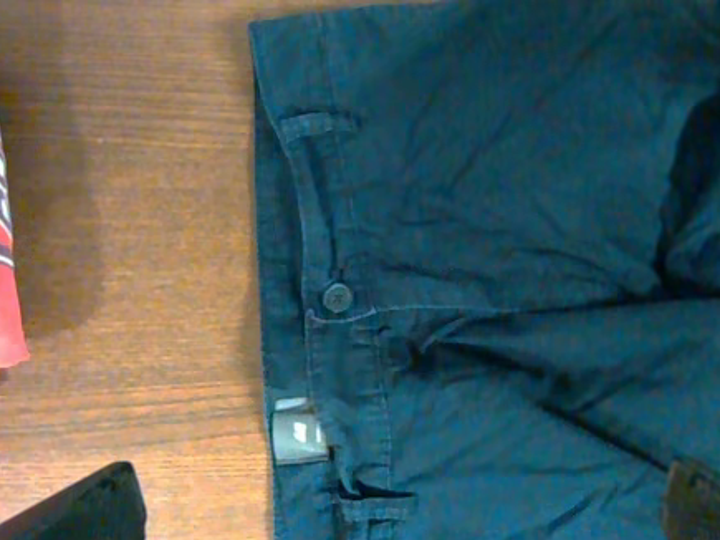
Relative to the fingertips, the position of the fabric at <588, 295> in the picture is higher.
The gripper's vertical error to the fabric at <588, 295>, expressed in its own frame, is 6.8 cm down.
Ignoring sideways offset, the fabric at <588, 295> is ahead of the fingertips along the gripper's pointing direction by 22.1 cm.
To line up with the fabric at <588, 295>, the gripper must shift right.
